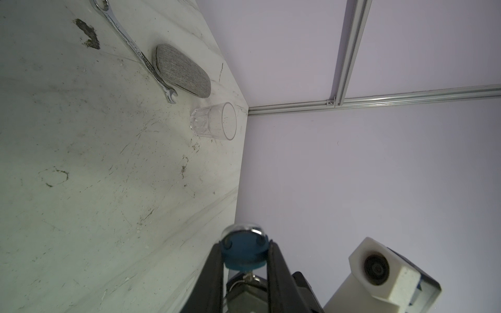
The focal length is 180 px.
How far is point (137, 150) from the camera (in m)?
0.291
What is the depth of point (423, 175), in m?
0.589
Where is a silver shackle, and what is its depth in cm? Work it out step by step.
Pixel: (242, 245)
Edge pixels: (220, 248), (268, 248)
Span in pixels = 268 - 220 = 48 px
True span ≈ 2.4 cm
Depth = focal length * true span / span in pixels = 180 * 2.4 / 48 = 9.0 cm
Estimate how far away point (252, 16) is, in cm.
47.3
